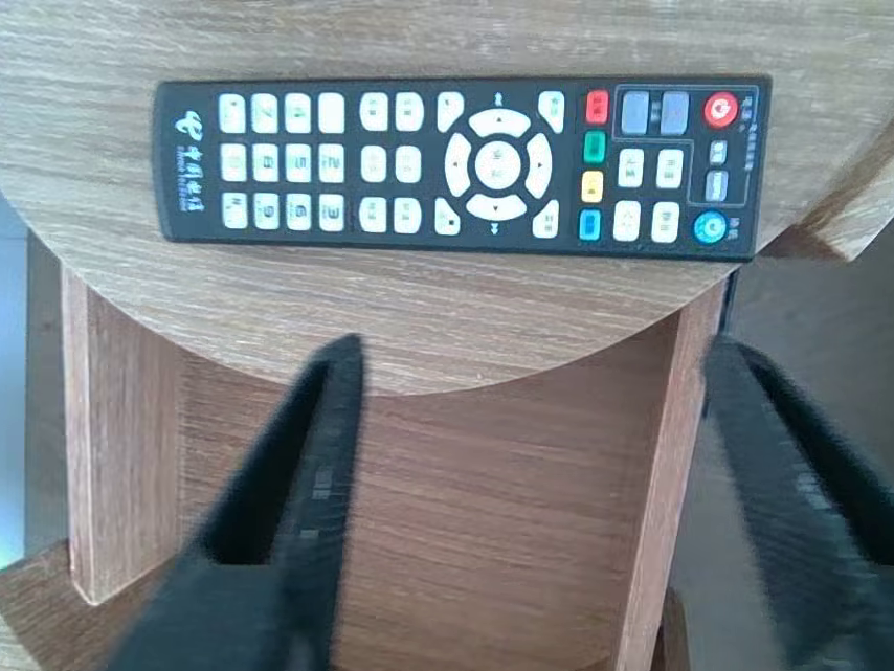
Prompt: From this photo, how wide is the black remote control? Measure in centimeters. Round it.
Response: Looks like 5 cm.

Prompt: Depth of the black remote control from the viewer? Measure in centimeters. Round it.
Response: It's about 19 cm away.

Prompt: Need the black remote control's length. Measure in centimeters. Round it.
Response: I make the black remote control about 19 cm.

